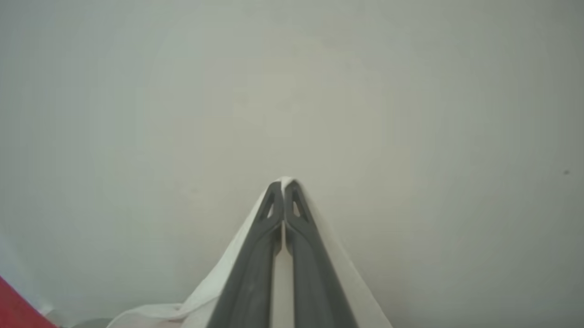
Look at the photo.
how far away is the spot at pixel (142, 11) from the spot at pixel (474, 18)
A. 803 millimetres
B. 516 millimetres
B
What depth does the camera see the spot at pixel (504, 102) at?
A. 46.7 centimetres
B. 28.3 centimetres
B
